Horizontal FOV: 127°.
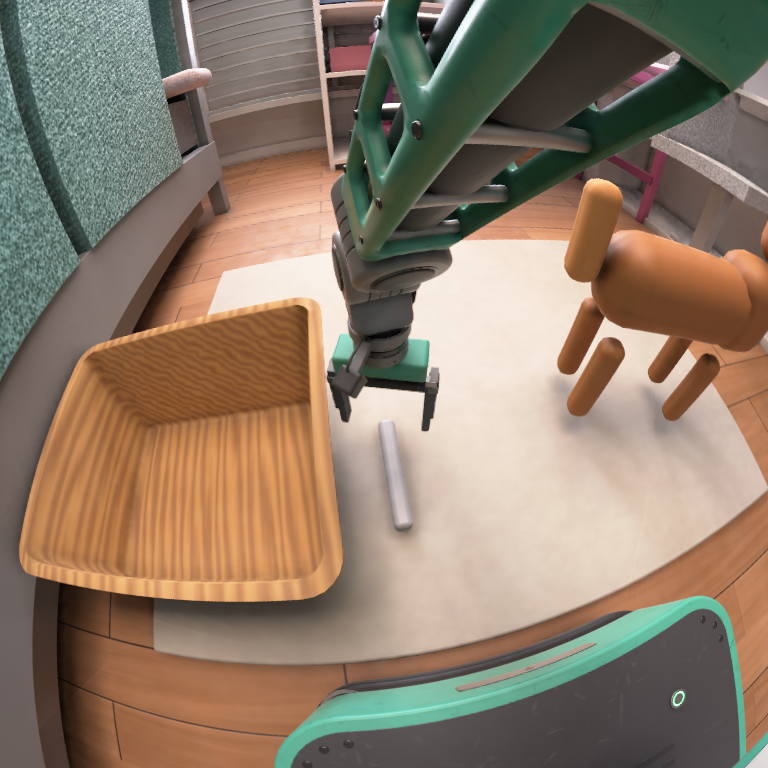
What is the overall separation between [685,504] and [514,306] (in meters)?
0.624

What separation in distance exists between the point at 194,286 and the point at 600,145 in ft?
3.861

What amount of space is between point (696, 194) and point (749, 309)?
5.588 feet

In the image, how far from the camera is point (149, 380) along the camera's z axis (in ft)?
1.799

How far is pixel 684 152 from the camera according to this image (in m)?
0.640

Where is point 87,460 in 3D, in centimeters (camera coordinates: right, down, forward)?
(-51.1, 13.2, 43.0)

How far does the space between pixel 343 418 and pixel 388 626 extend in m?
0.320

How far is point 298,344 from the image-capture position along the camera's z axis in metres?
0.559

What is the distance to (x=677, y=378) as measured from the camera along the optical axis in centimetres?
66.2

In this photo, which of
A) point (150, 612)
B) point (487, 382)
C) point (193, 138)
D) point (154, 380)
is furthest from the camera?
point (193, 138)

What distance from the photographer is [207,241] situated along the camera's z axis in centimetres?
120.5

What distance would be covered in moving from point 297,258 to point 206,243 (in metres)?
0.513

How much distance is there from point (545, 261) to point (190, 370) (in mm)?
1027

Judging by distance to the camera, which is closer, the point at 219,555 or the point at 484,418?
the point at 219,555

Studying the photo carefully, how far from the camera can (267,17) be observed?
1210mm

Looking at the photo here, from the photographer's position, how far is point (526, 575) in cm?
44.3

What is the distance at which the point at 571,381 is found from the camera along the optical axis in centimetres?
67.2

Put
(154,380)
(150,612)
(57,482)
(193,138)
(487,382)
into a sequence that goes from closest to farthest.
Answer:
(57,482) → (150,612) → (154,380) → (487,382) → (193,138)

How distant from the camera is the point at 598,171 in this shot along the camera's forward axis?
150.3 cm

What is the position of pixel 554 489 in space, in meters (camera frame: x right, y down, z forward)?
(0.294, 0.182, 0.528)

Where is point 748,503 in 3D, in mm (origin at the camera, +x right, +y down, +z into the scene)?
(826, 271, 431)

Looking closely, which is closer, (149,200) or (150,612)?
(150,612)
